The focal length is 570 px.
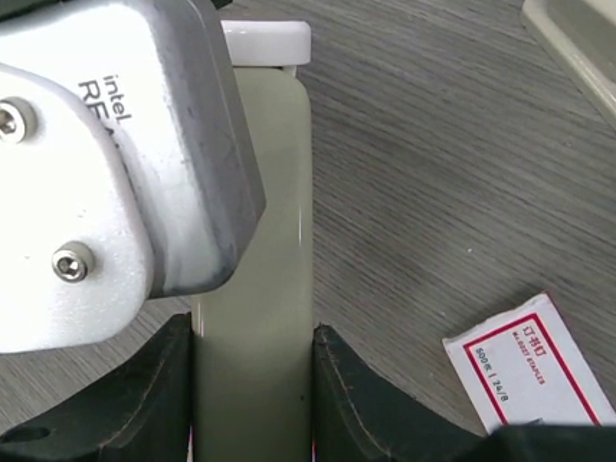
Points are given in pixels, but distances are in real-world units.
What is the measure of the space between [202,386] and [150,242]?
0.056 m

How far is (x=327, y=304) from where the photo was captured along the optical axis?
232 mm

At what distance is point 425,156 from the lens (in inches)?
9.07

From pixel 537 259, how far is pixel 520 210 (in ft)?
0.062

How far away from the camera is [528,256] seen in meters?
0.209

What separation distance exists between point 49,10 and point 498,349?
0.175 metres

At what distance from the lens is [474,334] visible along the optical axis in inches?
7.84

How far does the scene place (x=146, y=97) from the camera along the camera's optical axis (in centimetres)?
6.8

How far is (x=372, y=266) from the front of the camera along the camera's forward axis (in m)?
0.229

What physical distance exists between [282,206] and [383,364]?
114 mm

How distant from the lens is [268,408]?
0.395ft

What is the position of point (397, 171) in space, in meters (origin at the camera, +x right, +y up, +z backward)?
(0.036, 0.024, -0.233)

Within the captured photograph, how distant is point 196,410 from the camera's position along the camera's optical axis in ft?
0.396

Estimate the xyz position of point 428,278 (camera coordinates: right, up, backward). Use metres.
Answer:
(0.046, -0.018, -0.220)

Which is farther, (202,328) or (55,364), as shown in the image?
(55,364)

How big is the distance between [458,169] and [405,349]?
0.072 m

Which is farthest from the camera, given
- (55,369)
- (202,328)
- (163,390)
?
(55,369)

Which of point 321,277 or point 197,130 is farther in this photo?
point 321,277

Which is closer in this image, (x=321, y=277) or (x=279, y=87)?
(x=279, y=87)

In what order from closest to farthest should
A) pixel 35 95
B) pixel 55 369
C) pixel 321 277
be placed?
pixel 35 95
pixel 321 277
pixel 55 369

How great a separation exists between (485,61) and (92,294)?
0.197 meters

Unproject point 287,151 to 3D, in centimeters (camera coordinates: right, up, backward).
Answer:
(-0.5, 1.8, -13.0)

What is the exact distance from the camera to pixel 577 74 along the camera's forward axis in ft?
0.692
